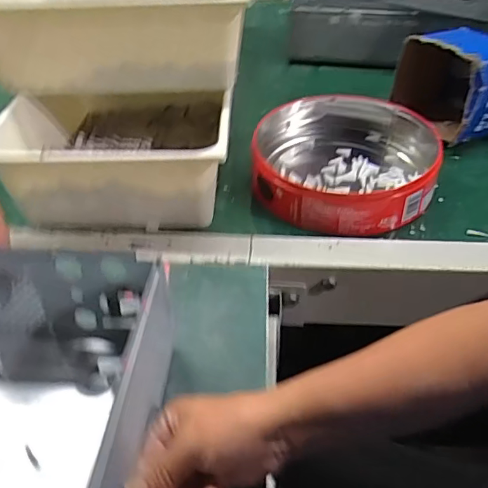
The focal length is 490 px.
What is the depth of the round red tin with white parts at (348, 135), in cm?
69.0
